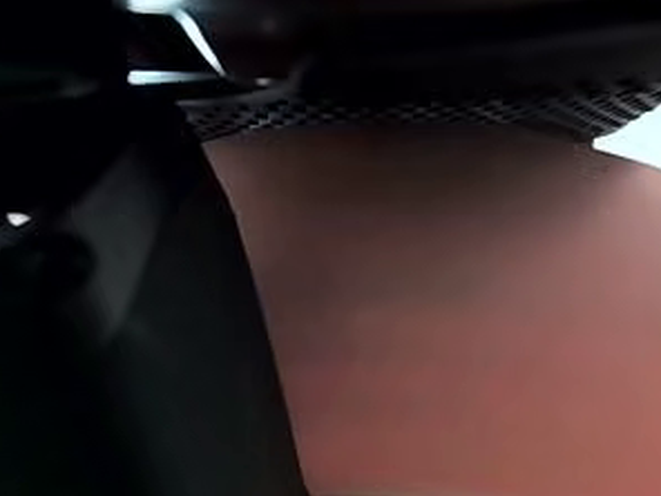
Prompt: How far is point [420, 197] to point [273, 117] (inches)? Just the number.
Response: 0.7

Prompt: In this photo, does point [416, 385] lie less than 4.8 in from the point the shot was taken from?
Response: yes

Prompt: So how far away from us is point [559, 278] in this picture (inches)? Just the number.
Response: 3.0

